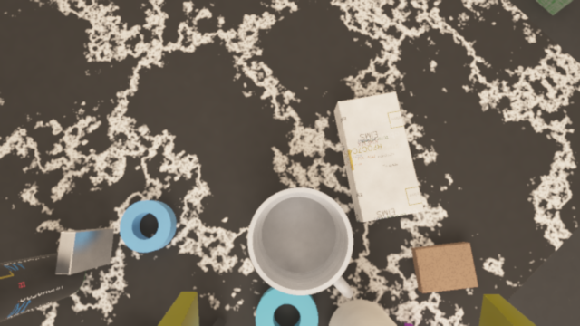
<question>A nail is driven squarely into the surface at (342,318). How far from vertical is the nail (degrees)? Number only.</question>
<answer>90</answer>
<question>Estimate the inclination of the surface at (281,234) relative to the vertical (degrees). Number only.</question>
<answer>90</answer>
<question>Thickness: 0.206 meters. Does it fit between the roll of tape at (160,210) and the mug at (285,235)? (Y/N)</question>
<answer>N</answer>
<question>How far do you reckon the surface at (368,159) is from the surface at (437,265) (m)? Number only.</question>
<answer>0.147</answer>
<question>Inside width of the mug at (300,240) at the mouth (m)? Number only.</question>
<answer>0.091</answer>
